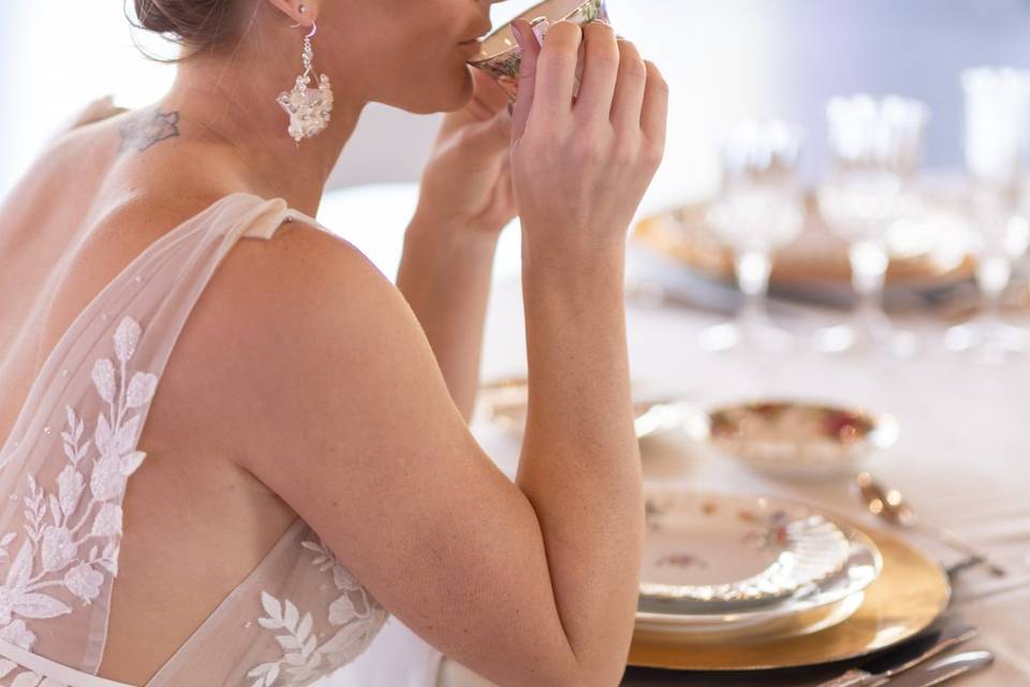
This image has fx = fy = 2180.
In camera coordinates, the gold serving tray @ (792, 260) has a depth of 7.0 feet.
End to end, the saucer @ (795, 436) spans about 0.5 feet.
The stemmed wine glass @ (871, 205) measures 0.3 feet across.
